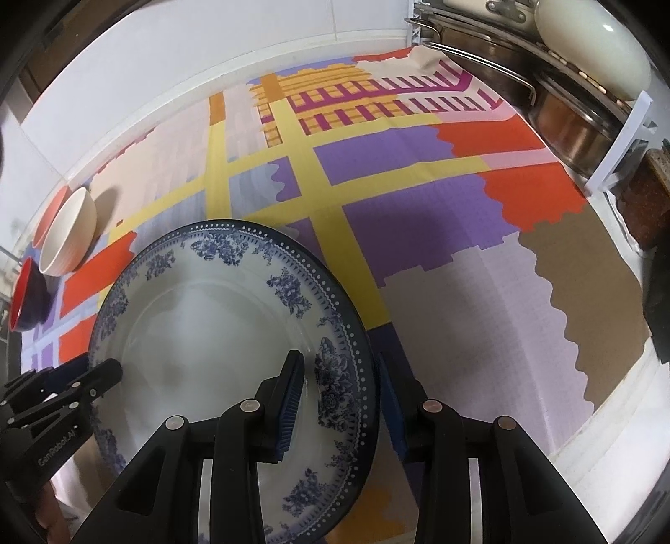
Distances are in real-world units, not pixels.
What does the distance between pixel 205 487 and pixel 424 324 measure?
0.565 feet

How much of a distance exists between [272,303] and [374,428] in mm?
87

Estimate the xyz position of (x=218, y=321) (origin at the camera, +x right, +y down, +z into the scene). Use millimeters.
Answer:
(-77, 21, 151)

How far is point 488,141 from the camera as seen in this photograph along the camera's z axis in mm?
212

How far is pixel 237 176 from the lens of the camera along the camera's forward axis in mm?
216

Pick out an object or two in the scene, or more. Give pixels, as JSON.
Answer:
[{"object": "white rack", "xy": [620, 142]}]

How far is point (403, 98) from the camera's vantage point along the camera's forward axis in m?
0.25

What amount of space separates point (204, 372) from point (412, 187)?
205mm

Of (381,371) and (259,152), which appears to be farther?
(259,152)

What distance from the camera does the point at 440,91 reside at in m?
0.26

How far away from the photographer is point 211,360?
0.477 feet

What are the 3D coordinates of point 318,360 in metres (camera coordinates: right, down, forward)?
(-0.010, 0.036, 0.123)

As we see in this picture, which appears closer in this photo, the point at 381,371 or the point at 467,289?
the point at 381,371

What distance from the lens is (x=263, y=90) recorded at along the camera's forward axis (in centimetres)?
28.3

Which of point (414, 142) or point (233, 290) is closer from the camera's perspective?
point (233, 290)

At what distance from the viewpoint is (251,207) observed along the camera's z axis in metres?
0.20

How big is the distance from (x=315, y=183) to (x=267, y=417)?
0.594 feet

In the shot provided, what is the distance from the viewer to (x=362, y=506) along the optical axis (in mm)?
113
